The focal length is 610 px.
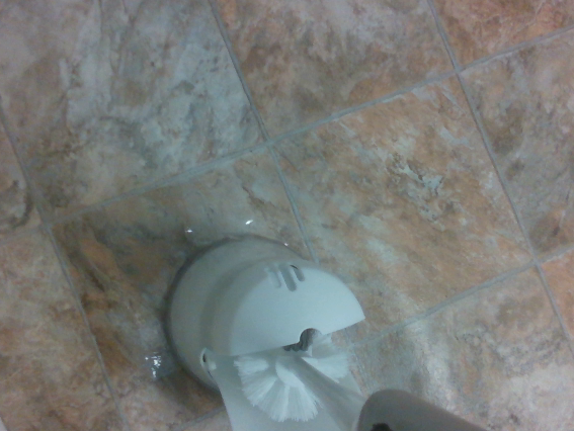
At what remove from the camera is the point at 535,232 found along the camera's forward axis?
0.53m

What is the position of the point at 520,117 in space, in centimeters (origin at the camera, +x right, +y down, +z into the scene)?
(20.2, -8.4, 53.7)

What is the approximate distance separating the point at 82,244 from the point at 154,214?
0.06 metres

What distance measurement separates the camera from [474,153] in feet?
1.72

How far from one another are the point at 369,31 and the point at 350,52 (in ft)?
0.08

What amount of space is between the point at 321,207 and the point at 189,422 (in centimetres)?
18.8

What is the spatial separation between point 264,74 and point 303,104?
3.9 centimetres

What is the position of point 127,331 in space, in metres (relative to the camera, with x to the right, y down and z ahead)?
(-0.115, 0.083, 0.441)

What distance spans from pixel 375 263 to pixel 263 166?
0.386ft

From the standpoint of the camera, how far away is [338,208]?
489mm

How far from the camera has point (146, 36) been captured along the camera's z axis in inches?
18.53

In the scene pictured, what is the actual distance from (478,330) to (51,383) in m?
0.33

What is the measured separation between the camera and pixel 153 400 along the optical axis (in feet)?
1.45

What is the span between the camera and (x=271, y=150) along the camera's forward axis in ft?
1.58

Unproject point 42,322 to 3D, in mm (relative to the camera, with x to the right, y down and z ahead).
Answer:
(-171, 74, 429)

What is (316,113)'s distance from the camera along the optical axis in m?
0.49

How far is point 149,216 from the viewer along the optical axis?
1.491 feet

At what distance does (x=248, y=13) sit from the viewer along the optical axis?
49.1 centimetres
